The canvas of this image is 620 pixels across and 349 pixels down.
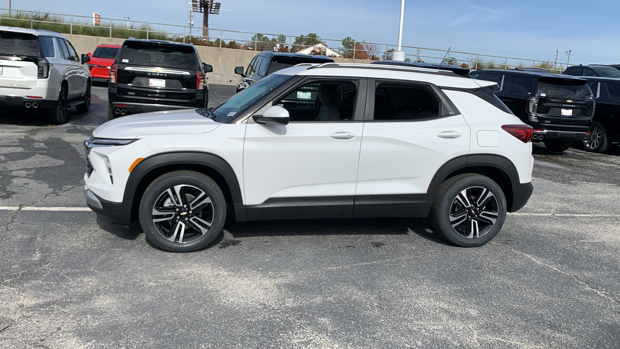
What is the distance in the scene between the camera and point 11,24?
29906 millimetres

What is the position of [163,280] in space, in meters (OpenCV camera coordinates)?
(-1.17, 0.85, 4.18)

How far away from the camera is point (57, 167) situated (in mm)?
7762

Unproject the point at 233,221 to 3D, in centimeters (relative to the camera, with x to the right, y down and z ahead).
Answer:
(-84, 51, 573)

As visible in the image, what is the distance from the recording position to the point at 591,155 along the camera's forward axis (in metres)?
13.0

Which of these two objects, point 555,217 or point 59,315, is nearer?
point 59,315

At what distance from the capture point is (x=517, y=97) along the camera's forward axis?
1214 cm

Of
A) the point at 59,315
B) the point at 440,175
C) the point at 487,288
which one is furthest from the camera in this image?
the point at 440,175

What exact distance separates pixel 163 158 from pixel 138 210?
66cm

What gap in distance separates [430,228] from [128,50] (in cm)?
713

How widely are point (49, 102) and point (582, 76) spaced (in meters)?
12.0

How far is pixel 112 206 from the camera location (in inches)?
182

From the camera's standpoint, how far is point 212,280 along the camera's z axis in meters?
4.25

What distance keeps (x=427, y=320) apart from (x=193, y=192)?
90.6 inches

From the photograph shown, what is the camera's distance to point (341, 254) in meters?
4.97

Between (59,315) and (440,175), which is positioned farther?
(440,175)

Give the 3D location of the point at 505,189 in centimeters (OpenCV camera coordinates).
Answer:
(208, 16, 557)

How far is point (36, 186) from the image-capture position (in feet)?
22.0

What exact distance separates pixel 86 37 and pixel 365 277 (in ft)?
97.7

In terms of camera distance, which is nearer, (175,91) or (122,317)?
(122,317)

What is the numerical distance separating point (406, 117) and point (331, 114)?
769 millimetres

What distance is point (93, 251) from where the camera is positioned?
15.5ft

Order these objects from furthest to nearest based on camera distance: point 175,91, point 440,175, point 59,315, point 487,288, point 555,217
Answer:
point 175,91
point 555,217
point 440,175
point 487,288
point 59,315
